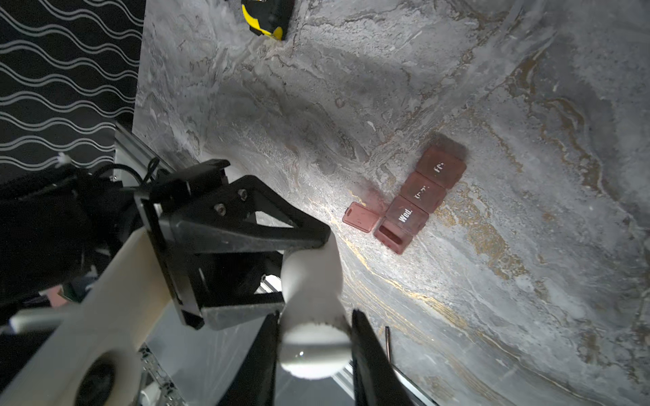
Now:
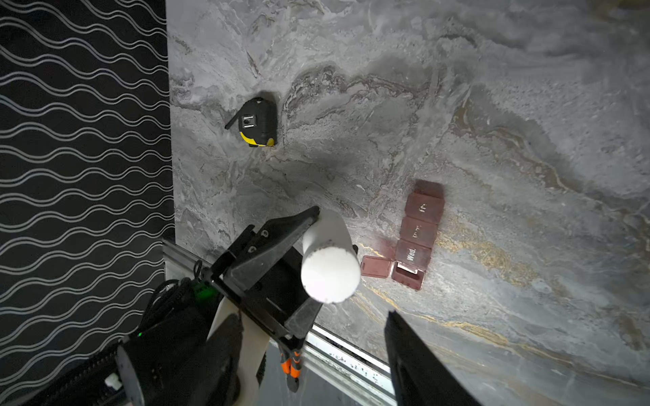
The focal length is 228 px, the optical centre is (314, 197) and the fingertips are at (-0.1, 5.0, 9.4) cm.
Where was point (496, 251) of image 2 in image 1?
[494, 237]
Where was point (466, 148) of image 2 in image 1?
[514, 112]
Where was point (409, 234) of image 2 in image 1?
[411, 193]
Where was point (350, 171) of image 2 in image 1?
[365, 102]
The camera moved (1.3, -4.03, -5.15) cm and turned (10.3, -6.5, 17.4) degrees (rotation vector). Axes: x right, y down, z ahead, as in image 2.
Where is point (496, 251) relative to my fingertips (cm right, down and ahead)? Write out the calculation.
Match in image 1: (494, 237)
Lens distortion: small
Without the rotation = (494, 237) rotated by (-10.3, 6.5, -17.4) degrees = (557, 218)
Parallax in x = 557 - 496 = 61 px
Pixels from centre = 557 - 314 = 243 px
Depth = (focal length * move right - pixels from centre * move ahead) / parallax = (228 * 1.3 - 243 * (-5.15)) / 61 = (296.4 - (-1251.45)) / 61 = 1547.85 / 61 = 25.4 cm
Right of the camera ≈ 20.4 cm
Down from the camera ≈ 5.7 cm
Offset = (right, down, depth) - fingertips = (20.4, 5.7, 25.4) - (-0.1, 5.0, 9.4) = (20.5, 0.7, 16.0) cm
Would closing now pinch that exact spot? no
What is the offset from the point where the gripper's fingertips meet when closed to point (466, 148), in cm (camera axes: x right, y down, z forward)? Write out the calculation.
Match in image 1: (514, 112)
Lens distortion: small
Without the rotation = (514, 112) rotated by (-10.3, 6.5, -17.4) degrees = (516, 89)
Parallax in y = 89 - 148 = -59 px
Pixels from centre = 89 - 197 = -108 px
Depth = (focal length * move down - pixels from centre * move ahead) / parallax = (228 * (-4.03) - (-108) * (-5.15)) / (-59) = (-918.84 - 556.2) / (-59) = -1475.04 / (-59) = 25.0 cm
Right of the camera ≈ 16.7 cm
Down from the camera ≈ -5.1 cm
Offset = (right, down, depth) - fingertips = (16.7, -5.1, 25.0) - (-0.1, 5.0, 9.4) = (16.8, -10.1, 15.6) cm
Would closing now pinch that exact spot? no
